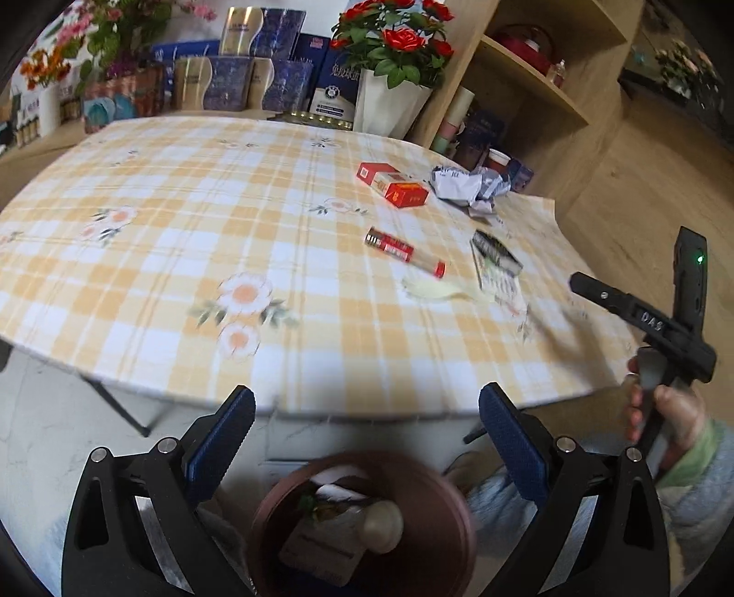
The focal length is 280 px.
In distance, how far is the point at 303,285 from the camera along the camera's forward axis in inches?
8.30

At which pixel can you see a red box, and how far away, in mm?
(392,186), 342 mm

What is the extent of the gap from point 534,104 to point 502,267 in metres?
0.875

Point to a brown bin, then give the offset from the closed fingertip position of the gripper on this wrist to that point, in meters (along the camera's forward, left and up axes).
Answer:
(363, 524), offset (0.198, 0.002, -0.290)

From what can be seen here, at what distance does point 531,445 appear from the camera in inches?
2.50

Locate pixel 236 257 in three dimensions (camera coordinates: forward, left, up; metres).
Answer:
(0.207, 0.103, 0.038)

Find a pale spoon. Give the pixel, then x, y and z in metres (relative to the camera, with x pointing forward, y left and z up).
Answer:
(436, 290), at (0.261, -0.068, 0.014)

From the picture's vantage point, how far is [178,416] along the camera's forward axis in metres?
0.507

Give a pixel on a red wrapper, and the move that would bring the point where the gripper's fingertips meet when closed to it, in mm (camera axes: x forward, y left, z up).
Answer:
(406, 253), offset (138, -41, 85)

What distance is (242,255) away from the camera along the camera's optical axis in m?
0.211

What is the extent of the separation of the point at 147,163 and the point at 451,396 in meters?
0.444

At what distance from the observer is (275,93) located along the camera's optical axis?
604 mm

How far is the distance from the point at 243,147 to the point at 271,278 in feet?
0.949

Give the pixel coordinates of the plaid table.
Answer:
[184, 239]

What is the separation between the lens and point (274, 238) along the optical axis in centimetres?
23.7

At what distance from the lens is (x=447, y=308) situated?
0.249m

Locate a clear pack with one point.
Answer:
[498,271]

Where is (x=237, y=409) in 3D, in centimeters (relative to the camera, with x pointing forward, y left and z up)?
(8.8, 4.5, -3.7)

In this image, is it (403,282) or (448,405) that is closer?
(448,405)

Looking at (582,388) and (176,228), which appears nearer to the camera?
(176,228)

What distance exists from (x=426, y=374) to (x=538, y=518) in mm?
156

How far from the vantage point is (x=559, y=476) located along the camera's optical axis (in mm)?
48

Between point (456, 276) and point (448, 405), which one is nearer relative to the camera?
point (448, 405)
